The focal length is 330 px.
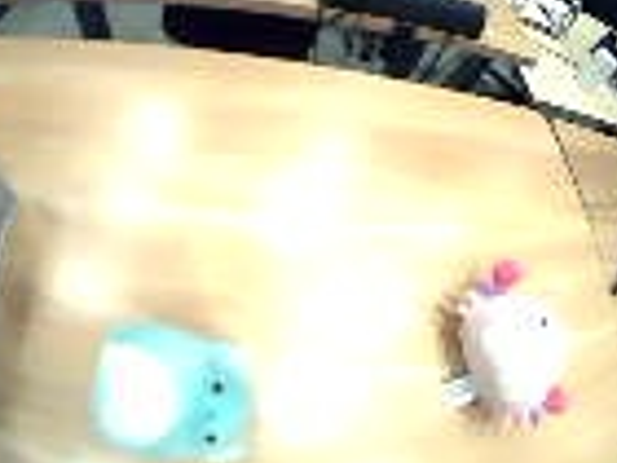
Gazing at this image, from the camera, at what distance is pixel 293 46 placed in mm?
846

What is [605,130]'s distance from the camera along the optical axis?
2.184 ft

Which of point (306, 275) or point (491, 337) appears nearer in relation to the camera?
point (491, 337)

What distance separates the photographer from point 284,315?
33.7 centimetres

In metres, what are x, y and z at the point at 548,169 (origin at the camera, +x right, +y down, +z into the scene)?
(0.409, -0.085, 0.475)

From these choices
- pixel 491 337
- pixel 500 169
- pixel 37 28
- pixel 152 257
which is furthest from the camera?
pixel 37 28

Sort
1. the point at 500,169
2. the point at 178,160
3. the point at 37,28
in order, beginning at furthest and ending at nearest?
the point at 37,28 > the point at 500,169 > the point at 178,160

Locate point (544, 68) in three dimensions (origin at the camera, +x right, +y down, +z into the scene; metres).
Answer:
(0.617, -0.390, 0.657)

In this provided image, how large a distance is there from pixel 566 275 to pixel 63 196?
26.05 inches

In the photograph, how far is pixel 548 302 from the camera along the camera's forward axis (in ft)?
1.266

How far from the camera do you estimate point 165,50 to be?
43.2cm

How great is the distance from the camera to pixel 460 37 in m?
0.467

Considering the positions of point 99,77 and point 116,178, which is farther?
point 99,77

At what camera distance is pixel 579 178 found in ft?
1.752

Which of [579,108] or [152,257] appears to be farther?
[579,108]

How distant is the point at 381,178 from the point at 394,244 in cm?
8.8

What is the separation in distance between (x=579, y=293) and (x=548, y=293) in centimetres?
6.7

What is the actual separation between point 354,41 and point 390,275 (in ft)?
4.832

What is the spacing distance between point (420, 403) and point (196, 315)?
24.0cm

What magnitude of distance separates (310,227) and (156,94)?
274mm

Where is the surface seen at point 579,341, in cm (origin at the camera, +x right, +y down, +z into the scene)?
(36.2, 17.5, 37.0)

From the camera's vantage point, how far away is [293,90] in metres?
0.444

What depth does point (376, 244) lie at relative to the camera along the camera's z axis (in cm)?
38.1
